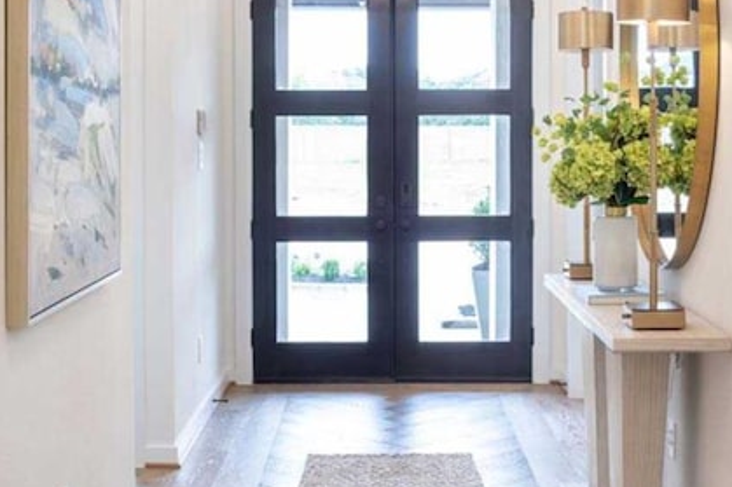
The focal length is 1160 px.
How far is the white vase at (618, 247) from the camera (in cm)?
407.4
